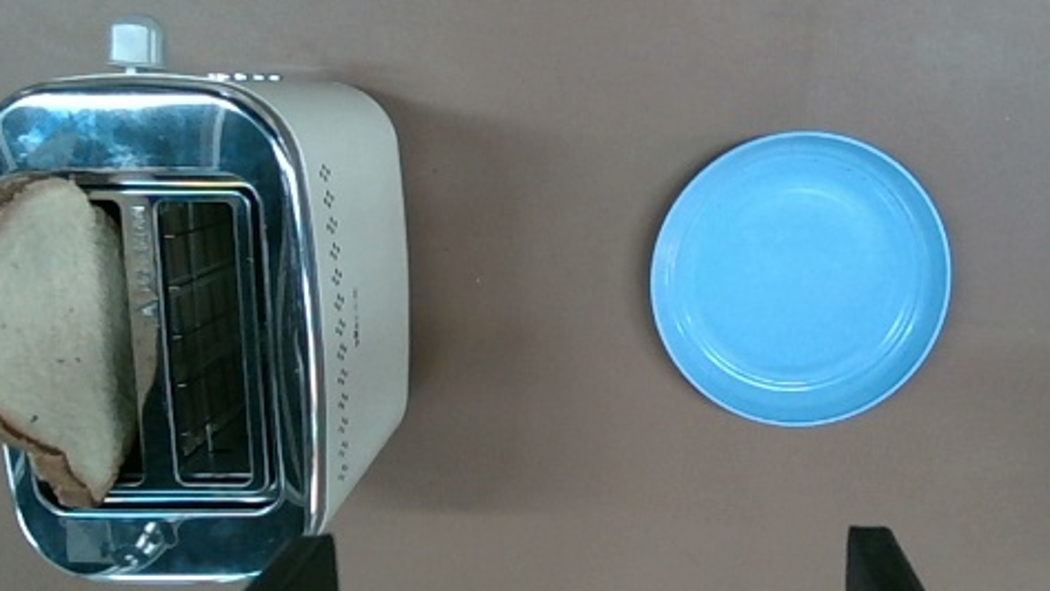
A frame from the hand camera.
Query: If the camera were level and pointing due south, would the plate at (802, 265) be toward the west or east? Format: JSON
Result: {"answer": "west"}
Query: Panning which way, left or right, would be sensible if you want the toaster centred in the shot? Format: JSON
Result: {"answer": "left"}
